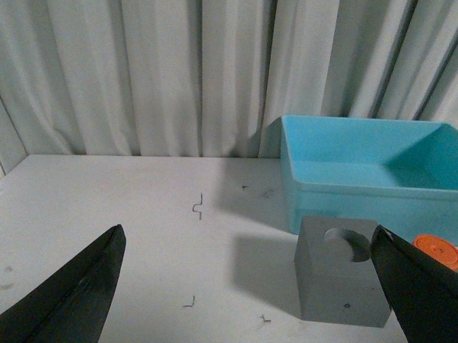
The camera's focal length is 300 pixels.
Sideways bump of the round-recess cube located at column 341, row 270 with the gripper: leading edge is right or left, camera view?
Right.
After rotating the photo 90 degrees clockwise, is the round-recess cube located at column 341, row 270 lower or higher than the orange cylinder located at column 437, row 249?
Higher.
